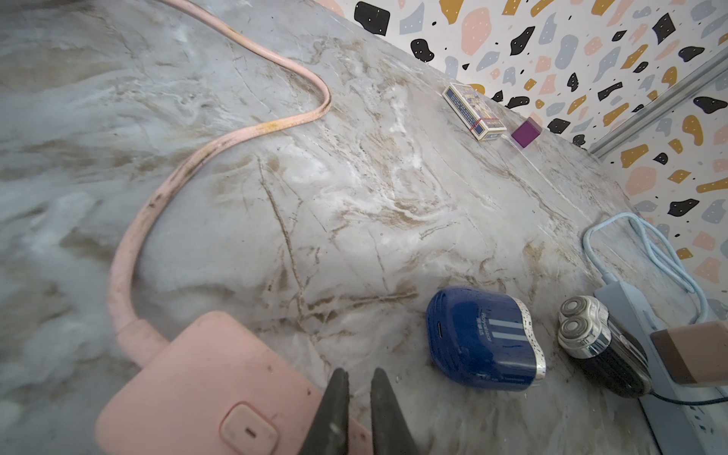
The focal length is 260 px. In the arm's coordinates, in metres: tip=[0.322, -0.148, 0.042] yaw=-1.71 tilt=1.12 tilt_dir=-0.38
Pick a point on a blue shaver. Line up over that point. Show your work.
Blue shaver: pixel (484, 338)
Spot straight below the gripper: (326, 389)
Error right in the picture: about 0.079 m
Error up in the picture: about 0.023 m
Picture right, in the arm's axes = (cos(yaw), sin(yaw)) = (cos(-1.71), sin(-1.71)) = (-0.139, -0.990)
Picture up, in the arm's axes = (-sin(yaw), cos(yaw)) = (0.990, -0.139)
Move = error right * picture right + error up * picture up = 0.079 * (-0.139, -0.990) + 0.023 * (0.990, -0.139) = (0.012, -0.081) m
Target = tip + move = (0.322, -0.148) + (0.012, -0.081) = (0.334, -0.229) m
Length of the move = sqrt(0.012^2 + (-0.081)^2) = 0.082 m
Lined up before moving (within 0.02 m)? 0.082 >= 0.02, so no
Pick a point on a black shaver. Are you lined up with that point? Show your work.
Black shaver: pixel (598, 346)
Spot straight below the gripper: (326, 389)
Error right in the picture: about 0.207 m
Error up in the picture: about 0.032 m
Picture right, in the arm's axes = (cos(yaw), sin(yaw)) = (cos(-1.71), sin(-1.71)) = (-0.139, -0.990)
Picture up, in the arm's axes = (-sin(yaw), cos(yaw)) = (0.990, -0.139)
Move = error right * picture right + error up * picture up = 0.207 * (-0.139, -0.990) + 0.032 * (0.990, -0.139) = (0.003, -0.209) m
Target = tip + move = (0.322, -0.148) + (0.003, -0.209) = (0.325, -0.357) m
Length of the move = sqrt(0.003^2 + (-0.209)^2) = 0.209 m
Lined up (within 0.02 m)? 0.209 >= 0.02, so no
